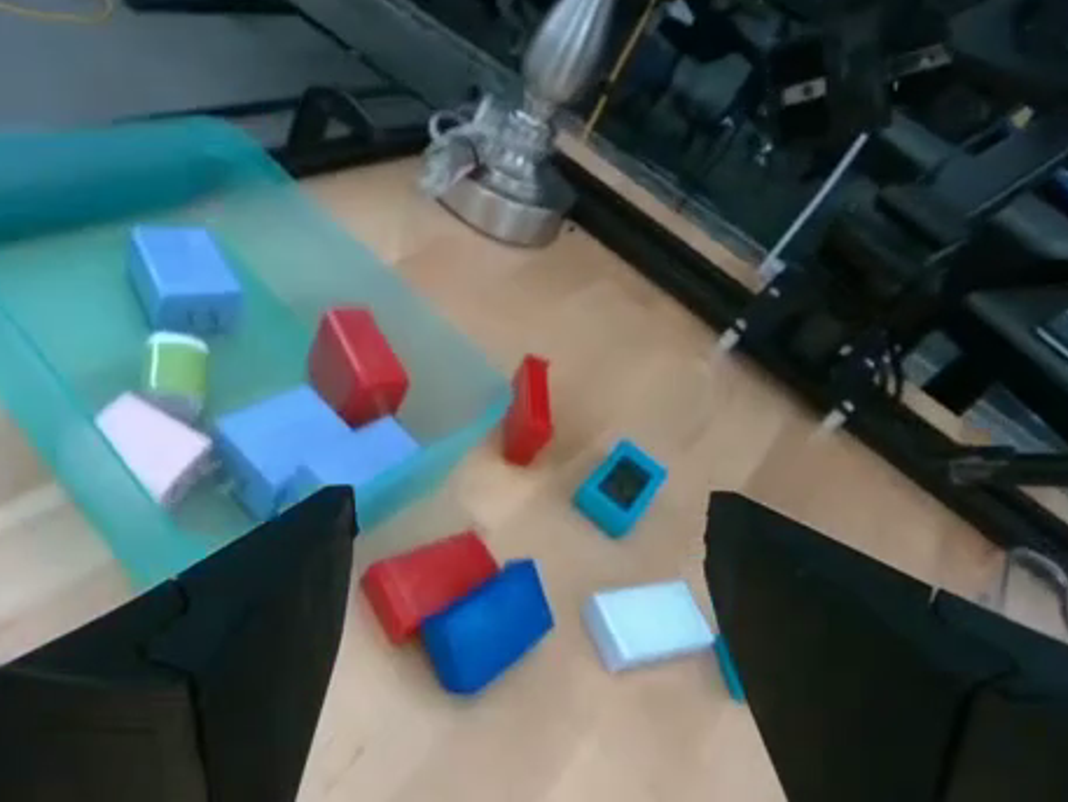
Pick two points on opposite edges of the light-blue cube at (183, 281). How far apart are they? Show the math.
Real size ≈ 5.6 cm
Edges: (132, 281), (237, 281)
Size in pixels = 237 − 132 = 105 px
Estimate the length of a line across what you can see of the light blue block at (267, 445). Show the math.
Real size ≈ 5.6 cm
Edges: (234, 479), (316, 397)
Size in pixels = √((316 − 234)² + (479 − 397)²) = 116 px
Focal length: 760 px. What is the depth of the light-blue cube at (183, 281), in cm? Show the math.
Depth = focal length × real size / size in pixels = 760 × 5.6 / 105 = 40.5 cm
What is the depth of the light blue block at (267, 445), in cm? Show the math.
Depth = focal length × real size / size in pixels = 760 × 5.6 / 116 = 36.7 cm
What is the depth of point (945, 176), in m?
0.596
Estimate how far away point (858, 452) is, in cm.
61.2
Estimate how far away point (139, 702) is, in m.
0.050
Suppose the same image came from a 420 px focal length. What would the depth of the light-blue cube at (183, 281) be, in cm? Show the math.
Depth = focal length × real size / size in pixels = 420 × 5.6 / 105 = 22.4 cm
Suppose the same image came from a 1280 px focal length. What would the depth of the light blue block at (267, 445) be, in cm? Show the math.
Depth = focal length × real size / size in pixels = 1280 × 5.6 / 116 = 61.8 cm
